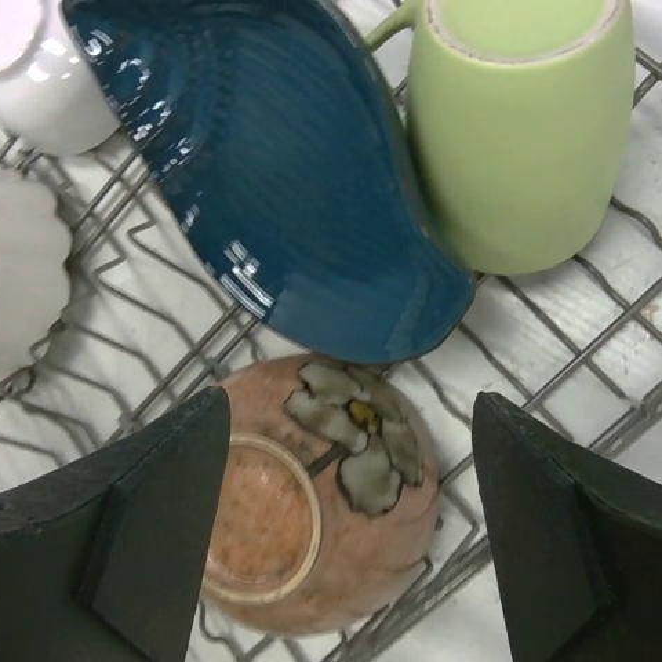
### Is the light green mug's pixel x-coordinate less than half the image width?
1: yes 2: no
2: no

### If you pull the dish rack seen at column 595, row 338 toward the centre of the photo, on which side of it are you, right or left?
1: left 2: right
1: left

